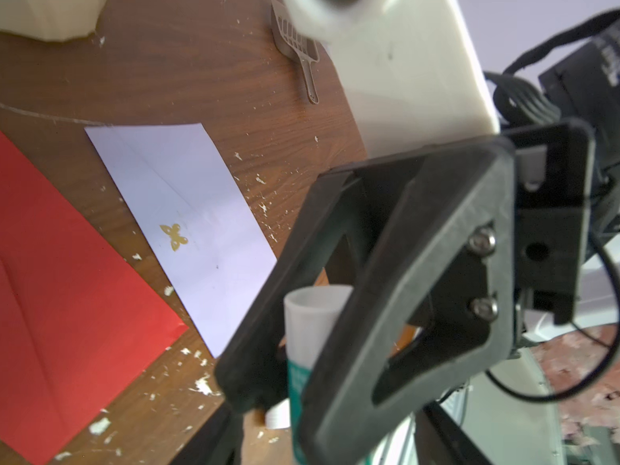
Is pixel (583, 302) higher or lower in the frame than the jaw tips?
In the frame, pixel (583, 302) appears higher than the jaw tips.
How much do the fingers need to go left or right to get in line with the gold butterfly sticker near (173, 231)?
Estimate: 145 mm left.
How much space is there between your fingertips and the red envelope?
Estimated at 204 mm.
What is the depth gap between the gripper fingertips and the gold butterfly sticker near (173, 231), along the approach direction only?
About 170 mm.
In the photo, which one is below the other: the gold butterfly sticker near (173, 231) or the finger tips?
The finger tips appear below the gold butterfly sticker near (173, 231) in the photo.
